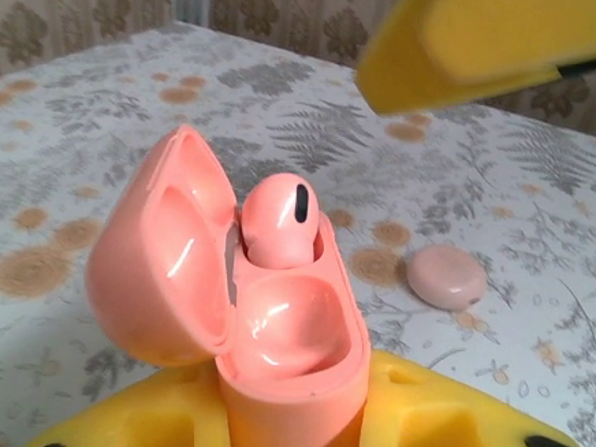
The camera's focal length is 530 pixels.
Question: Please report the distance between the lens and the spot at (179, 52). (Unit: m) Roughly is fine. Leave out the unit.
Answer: 0.66

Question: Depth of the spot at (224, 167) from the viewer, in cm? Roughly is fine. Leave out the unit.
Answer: 45

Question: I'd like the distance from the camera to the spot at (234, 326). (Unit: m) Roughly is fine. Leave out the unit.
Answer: 0.08

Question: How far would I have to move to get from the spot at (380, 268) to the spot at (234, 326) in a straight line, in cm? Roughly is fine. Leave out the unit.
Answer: 29

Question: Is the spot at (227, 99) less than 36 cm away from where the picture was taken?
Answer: No.

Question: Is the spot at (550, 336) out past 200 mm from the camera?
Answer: Yes.

